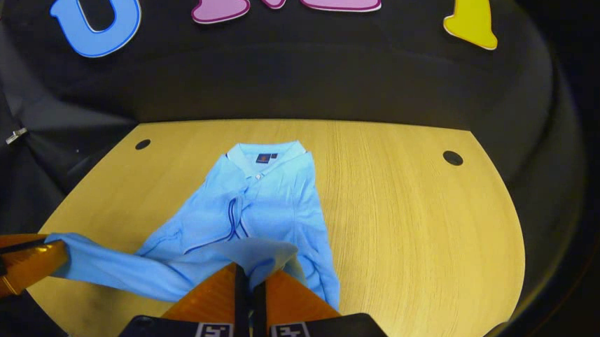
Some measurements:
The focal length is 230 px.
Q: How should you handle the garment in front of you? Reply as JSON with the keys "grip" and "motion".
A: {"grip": "pinch the fabric gently but securely at an edge", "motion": "move slowly and keep the cloth smooth, without pulling hard"}
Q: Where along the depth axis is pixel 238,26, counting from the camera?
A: 34.9 cm
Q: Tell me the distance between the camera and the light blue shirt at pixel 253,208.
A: 36.9 cm
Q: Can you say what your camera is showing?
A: A light blue collared shirt lies on a wooden tabletop while orange grippers handle its fabric, with colourful letter shapes on a black backdrop behind.
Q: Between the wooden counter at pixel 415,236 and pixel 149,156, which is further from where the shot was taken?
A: Pixel 149,156
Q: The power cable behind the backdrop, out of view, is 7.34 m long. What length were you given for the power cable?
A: 7.34 m
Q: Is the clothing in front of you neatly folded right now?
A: No, it is only partly arranged, with some of its fabric bunched up and lifted.
